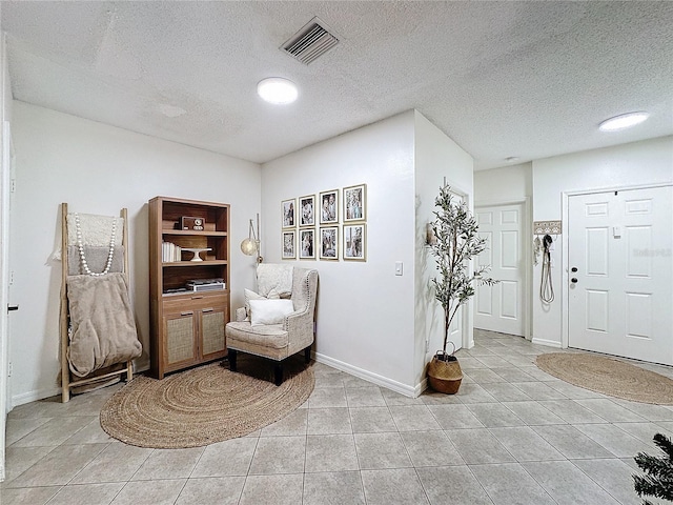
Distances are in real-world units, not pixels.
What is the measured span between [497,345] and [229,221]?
3.91 m

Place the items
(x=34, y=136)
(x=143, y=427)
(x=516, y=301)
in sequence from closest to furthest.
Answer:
1. (x=143, y=427)
2. (x=34, y=136)
3. (x=516, y=301)

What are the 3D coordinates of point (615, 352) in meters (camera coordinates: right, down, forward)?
(3.41, 1.23, 3.55)

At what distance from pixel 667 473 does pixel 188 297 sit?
3.44 metres

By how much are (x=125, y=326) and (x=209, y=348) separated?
2.85 feet

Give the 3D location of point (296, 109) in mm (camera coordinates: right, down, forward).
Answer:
(-363, -1276, 2600)

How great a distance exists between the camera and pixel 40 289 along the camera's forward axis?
2.55 m

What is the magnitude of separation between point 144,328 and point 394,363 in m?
2.69

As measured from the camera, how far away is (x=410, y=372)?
260cm

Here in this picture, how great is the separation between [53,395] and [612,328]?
19.7 feet

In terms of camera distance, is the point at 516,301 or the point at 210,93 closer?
the point at 210,93

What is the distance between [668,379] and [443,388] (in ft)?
7.75

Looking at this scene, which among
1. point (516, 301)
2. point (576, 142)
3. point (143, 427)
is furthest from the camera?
point (516, 301)

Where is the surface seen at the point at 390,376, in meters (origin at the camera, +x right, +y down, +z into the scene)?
(0.51, 1.16, 2.73)

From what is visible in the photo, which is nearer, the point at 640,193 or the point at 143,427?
the point at 143,427

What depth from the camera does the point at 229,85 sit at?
2207mm

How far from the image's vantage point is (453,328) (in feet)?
11.8

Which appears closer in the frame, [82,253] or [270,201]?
[82,253]

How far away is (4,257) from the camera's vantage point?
5.90 feet

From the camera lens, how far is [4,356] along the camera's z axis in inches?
66.4

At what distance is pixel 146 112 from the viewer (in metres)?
2.64

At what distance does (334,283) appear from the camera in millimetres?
3262

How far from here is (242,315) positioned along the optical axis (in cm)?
331
